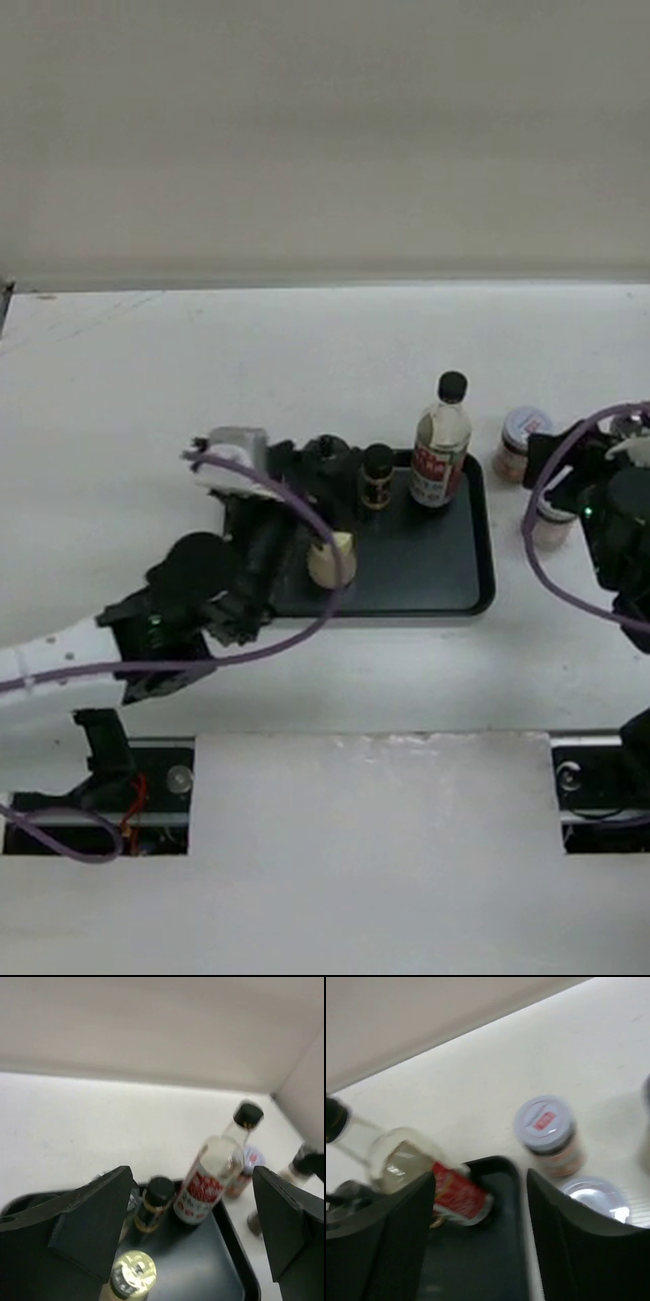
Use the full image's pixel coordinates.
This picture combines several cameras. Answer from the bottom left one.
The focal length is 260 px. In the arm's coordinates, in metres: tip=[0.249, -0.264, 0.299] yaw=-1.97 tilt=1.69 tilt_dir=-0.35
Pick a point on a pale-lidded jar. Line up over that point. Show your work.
Pale-lidded jar: pixel (131, 1274)
Spot straight below the gripper: (129, 1282)
Gap right in the picture ≈ 0.000 m
Gap up in the picture ≈ 0.008 m
Picture right, in the arm's axes = (cos(yaw), sin(yaw)) = (cos(-1.97), sin(-1.97)) = (-0.389, -0.921)
Picture up, in the arm's axes = (-sin(yaw), cos(yaw)) = (0.921, -0.389)
Move = gap right × picture right + gap up × picture up = 0.000 × (-0.389, -0.921) + 0.008 × (0.921, -0.389) = (0.007, -0.003) m
Target = tip + move = (0.249, -0.264) + (0.007, -0.003) = (0.256, -0.267) m
Distance to move = √(0.007² + (-0.003)²) = 0.008 m
Lined up to begin with (within 0.02 m)? 0.008 < 0.02, so yes
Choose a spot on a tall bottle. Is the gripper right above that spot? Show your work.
Tall bottle: pixel (208, 1187)
Spot straight below the gripper: (129, 1282)
Gap right in the picture ≈ 0.080 m
Gap up in the picture ≈ 0.128 m
Picture right, in the arm's axes = (cos(yaw), sin(yaw)) = (cos(-1.97), sin(-1.97)) = (-0.389, -0.921)
Picture up, in the arm's axes = (-sin(yaw), cos(yaw)) = (0.921, -0.389)
Move = gap right × picture right + gap up × picture up = 0.080 × (-0.389, -0.921) + 0.128 × (0.921, -0.389) = (0.087, -0.123) m
Target = tip + move = (0.249, -0.264) + (0.087, -0.123) = (0.336, -0.387) m
Distance to move = √(0.087² + (-0.123)²) = 0.151 m
Lined up (within 0.02 m)? 0.151 ≥ 0.02, so no
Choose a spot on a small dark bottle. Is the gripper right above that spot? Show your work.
Small dark bottle: pixel (154, 1203)
Spot straight below the gripper: (129, 1282)
Gap right in the picture ≈ 0.016 m
Gap up in the picture ≈ 0.111 m
Picture right, in the arm's axes = (cos(yaw), sin(yaw)) = (cos(-1.97), sin(-1.97)) = (-0.389, -0.921)
Picture up, in the arm's axes = (-sin(yaw), cos(yaw)) = (0.921, -0.389)
Move = gap right × picture right + gap up × picture up = 0.016 × (-0.389, -0.921) + 0.111 × (0.921, -0.389) = (0.096, -0.058) m
Target = tip + move = (0.249, -0.264) + (0.096, -0.058) = (0.345, -0.322) m
Distance to move = √(0.096² + (-0.058)²) = 0.112 m
Lined up (within 0.02 m)? 0.112 ≥ 0.02, so no
